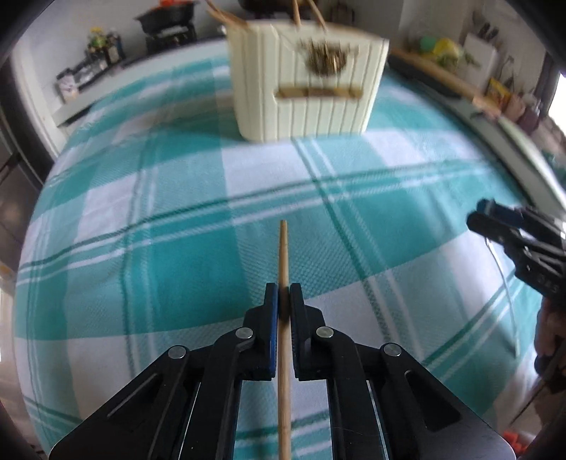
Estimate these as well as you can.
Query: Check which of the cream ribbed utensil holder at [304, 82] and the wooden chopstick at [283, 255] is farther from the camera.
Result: cream ribbed utensil holder
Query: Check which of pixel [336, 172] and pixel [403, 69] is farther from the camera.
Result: pixel [403, 69]
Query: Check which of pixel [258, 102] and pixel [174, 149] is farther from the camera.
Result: pixel [174, 149]
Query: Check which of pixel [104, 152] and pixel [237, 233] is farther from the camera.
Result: pixel [104, 152]
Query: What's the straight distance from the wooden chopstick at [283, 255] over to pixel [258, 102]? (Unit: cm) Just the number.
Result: 14
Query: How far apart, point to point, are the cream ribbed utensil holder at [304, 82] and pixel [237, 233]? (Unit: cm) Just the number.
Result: 15
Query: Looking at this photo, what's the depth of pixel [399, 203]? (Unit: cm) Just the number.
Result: 18
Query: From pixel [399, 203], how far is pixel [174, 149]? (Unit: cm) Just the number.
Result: 25
